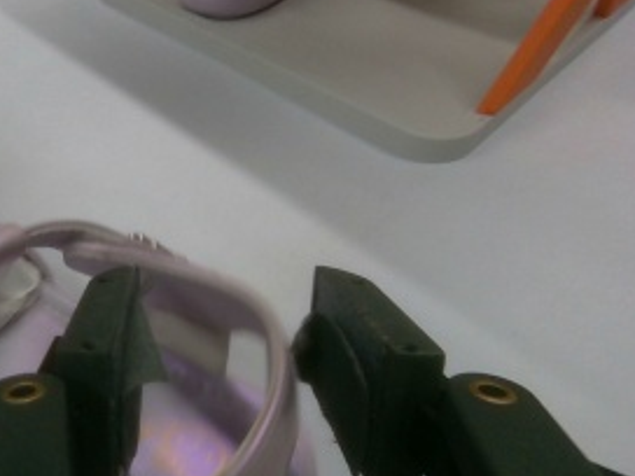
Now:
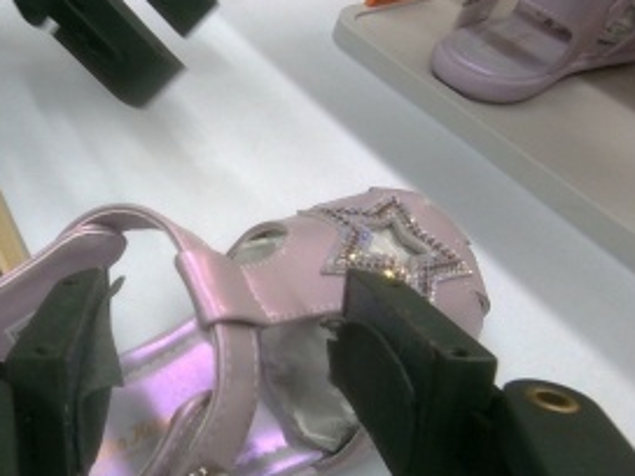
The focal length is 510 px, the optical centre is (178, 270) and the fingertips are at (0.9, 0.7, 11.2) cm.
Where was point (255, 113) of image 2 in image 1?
[13, 82]
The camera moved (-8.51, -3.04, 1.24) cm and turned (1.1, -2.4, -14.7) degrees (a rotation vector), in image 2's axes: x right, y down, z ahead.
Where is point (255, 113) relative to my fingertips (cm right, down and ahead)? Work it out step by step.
Same point in image 1: (13, 82)
Lens distortion: small
Corrected for the turn = (13, 82) rotated by (-1.1, 2.4, 14.7) degrees = (88, 63)
Shift in x = 88 − 255 = -167 px
Pixels from centre = 88 − 178 = -90 px
Depth = (focal length × move right − pixels from centre × move ahead) / shift = (510 × (-8.51) − (-90) × 1.24) / (-167) = (-4340.1 − (-111.6)) / (-167) = -4228.5 / (-167) = 25.3 cm
Right of the camera = (x − centre x) × depth / focal length = (255 − 178) × 25.3 / 510 = 3.8 cm
Down from the camera = (y − centre y) × depth / focal length = (113 − 270) × 25.3 / 510 = -7.8 cm
From the fingertips = (right, down, depth) − fingertips = (3.8, -7.8, 25.3) − (0.9, 0.7, 11.2) = (2.9, -8.5, 14.1) cm
Between the fingers? no
